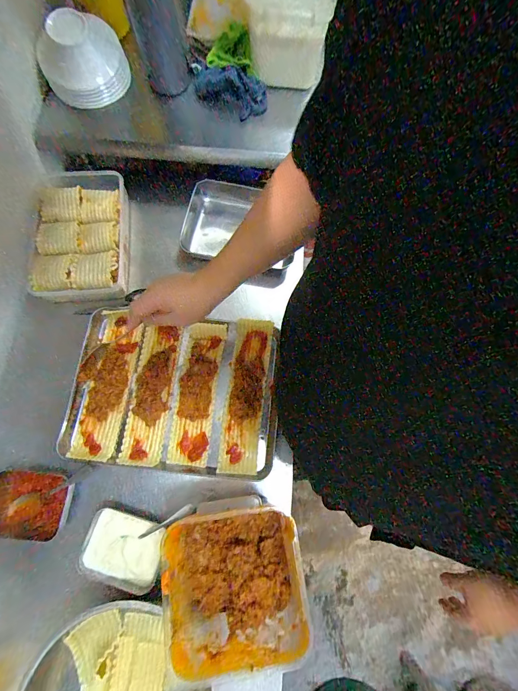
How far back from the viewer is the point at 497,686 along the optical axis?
104.9 cm

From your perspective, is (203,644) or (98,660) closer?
(203,644)

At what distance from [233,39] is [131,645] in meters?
1.152

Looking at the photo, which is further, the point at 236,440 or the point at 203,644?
the point at 236,440

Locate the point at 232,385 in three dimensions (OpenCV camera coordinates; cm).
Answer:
(-5.4, 8.2, 63.6)

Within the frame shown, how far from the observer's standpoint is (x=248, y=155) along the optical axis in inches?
26.88

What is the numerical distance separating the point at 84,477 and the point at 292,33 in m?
0.910

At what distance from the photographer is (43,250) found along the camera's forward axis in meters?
0.626

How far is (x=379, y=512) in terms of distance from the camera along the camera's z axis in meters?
0.360

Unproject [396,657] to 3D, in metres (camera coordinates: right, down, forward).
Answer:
(0.505, 1.146, 1.153)

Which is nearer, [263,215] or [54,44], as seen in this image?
[263,215]

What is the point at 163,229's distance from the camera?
741 millimetres

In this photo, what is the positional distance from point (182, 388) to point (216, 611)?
363 mm

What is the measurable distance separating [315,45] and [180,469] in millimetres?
879

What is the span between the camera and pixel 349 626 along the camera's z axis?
117.3 centimetres

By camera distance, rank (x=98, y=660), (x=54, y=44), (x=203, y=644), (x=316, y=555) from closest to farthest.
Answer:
(x=203, y=644)
(x=98, y=660)
(x=54, y=44)
(x=316, y=555)

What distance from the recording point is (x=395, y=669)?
112.7 centimetres

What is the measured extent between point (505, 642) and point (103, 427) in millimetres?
1614

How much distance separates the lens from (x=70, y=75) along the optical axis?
24.05 inches

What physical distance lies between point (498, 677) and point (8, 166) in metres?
2.055

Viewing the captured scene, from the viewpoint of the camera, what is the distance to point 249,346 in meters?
0.663

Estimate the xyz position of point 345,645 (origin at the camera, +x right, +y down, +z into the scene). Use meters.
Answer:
(0.316, 1.101, 1.148)

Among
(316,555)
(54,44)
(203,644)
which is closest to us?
(203,644)
